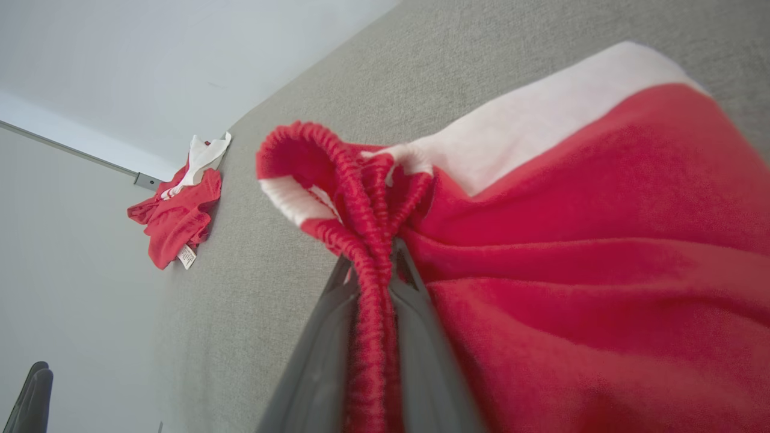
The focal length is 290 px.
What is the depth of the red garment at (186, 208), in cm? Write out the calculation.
True size: about 12.5 cm
Edges: (150, 235), (220, 183)
Size in the image = sqrt((220 - 150)^2 + (235 - 183)^2) = 87 px
Depth = focal length * true size / size in the image = 290 * 12.5 / 87 = 41.7 cm
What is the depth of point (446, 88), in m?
0.175
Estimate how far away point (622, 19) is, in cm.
12.1
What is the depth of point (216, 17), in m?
0.482
